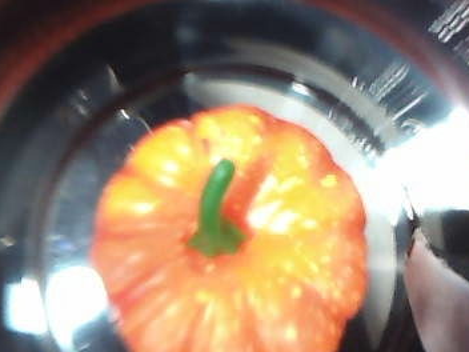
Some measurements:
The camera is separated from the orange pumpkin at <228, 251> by 144mm.
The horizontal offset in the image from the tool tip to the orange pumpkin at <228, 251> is 7mm to the right.
